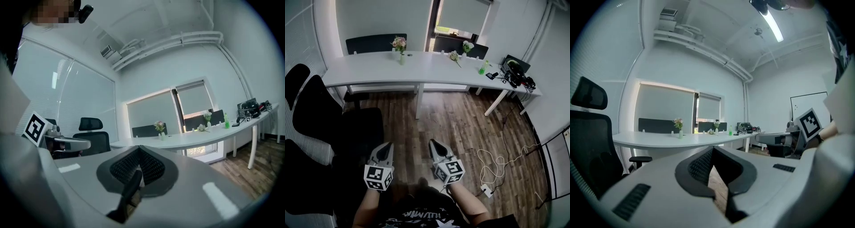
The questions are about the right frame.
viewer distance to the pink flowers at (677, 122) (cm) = 85
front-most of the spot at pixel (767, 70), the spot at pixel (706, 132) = spot at pixel (706, 132)
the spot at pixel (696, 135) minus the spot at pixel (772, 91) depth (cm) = -63
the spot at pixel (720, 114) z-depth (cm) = 195
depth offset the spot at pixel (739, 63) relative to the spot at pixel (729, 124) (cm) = 37
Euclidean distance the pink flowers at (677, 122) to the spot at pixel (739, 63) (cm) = 311
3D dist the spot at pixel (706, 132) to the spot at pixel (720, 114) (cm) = 75
